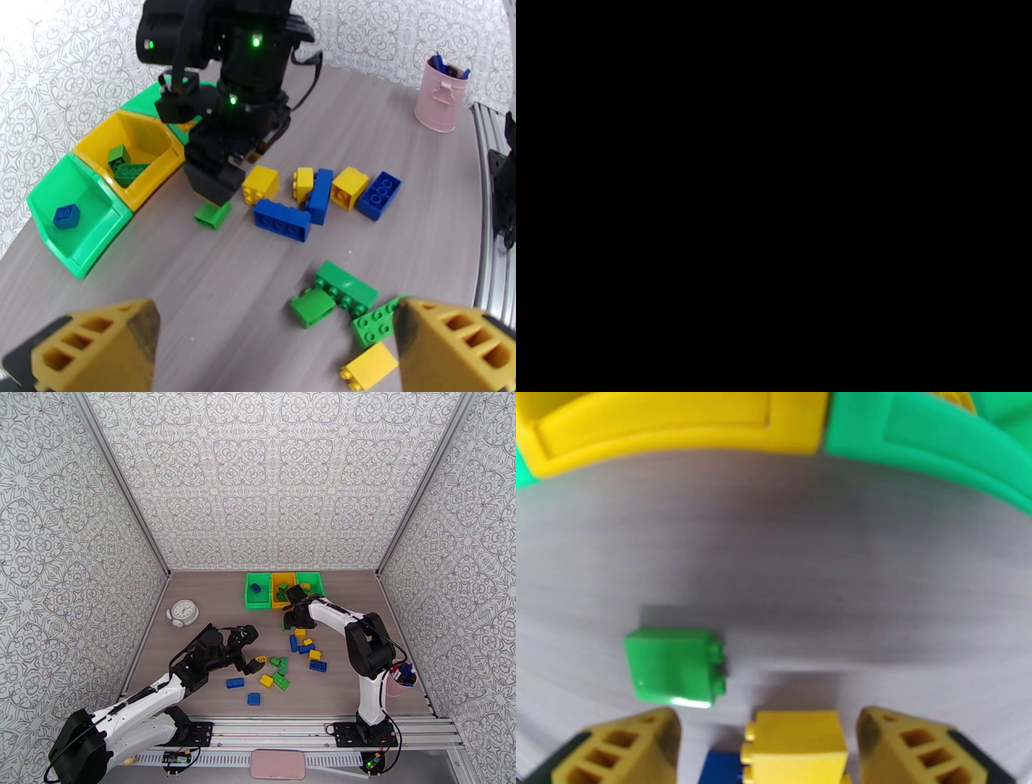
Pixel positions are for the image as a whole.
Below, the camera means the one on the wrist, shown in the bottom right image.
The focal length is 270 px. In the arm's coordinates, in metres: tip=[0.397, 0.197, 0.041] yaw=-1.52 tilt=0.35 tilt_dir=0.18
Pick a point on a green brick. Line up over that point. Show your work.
Green brick: pixel (674, 667)
Going straight down, the gripper lands at: (779, 687)
Error right in the image ≈ -0.042 m
Error up in the image ≈ 0.016 m
Image right, in the arm's axes = (cos(yaw), sin(yaw)) = (cos(-1.52), sin(-1.52)) = (0.051, -0.999)
Image up, in the arm's axes = (-sin(yaw), cos(yaw)) = (0.999, 0.051)
Move = error right × image right + error up × image up = -0.042 × (0.051, -0.999) + 0.016 × (0.999, 0.051) = (0.014, 0.043) m
Target = tip + move = (0.397, 0.197) + (0.014, 0.043) = (0.411, 0.240) m
Distance to move = √(0.014² + 0.043²) = 0.045 m
Lined up before the move (within 0.02 m)? 0.045 ≥ 0.02, so no
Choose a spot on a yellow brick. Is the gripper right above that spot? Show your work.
Yellow brick: pixel (793, 743)
Going straight down, the gripper lands at: (779, 687)
Error right in the image ≈ 0.006 m
Error up in the image ≈ -0.014 m
Image right, in the arm's axes = (cos(yaw), sin(yaw)) = (cos(-1.52), sin(-1.52)) = (0.051, -0.999)
Image up, in the arm's axes = (-sin(yaw), cos(yaw)) = (0.999, 0.051)
Move = error right × image right + error up × image up = 0.006 × (0.051, -0.999) + (-0.014) × (0.999, 0.051) = (-0.014, -0.007) m
Target = tip + move = (0.397, 0.197) + (-0.014, -0.007) = (0.383, 0.190) m
Distance to move = √((-0.014)² + (-0.007)²) = 0.016 m
Lined up (within 0.02 m)? 0.016 < 0.02, so yes
